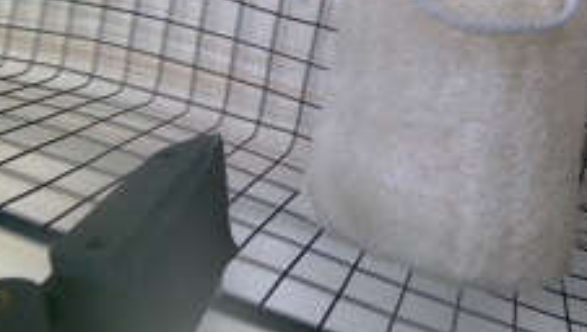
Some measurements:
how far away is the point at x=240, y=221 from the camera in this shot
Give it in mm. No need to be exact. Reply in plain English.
Roughly 208mm.
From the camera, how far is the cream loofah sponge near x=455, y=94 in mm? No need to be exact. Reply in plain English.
It's about 104mm away.
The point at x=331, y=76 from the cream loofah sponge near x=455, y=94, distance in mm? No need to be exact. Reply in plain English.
It comes to 31mm.
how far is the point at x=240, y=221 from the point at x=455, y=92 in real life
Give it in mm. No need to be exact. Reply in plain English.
About 120mm apart.
